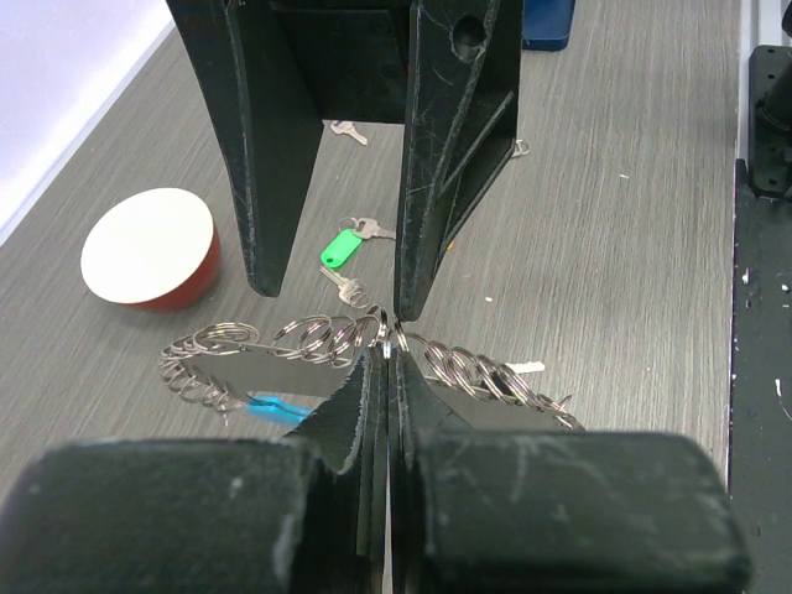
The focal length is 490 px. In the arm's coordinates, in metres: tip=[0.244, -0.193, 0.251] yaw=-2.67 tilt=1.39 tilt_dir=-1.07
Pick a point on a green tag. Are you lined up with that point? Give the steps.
Green tag: pixel (348, 241)
Going straight down, the gripper lands at: (438, 481)
Offset right in the image ≈ -0.073 m
Offset up in the image ≈ 0.214 m
Image right, in the arm's axes = (cos(yaw), sin(yaw)) = (cos(-2.67), sin(-2.67)) = (-0.891, -0.454)
Image up, in the arm's axes = (-sin(yaw), cos(yaw)) = (0.454, -0.891)
Move = offset right × image right + offset up × image up = -0.073 × (-0.891, -0.454) + 0.214 × (0.454, -0.891) = (0.162, -0.158) m
Goal = tip + move = (0.244, -0.193) + (0.162, -0.158) = (0.406, -0.351) m
Distance to move = √(0.162² + (-0.158)²) = 0.226 m
Lined up (within 0.02 m)? 0.226 ≥ 0.02, so no
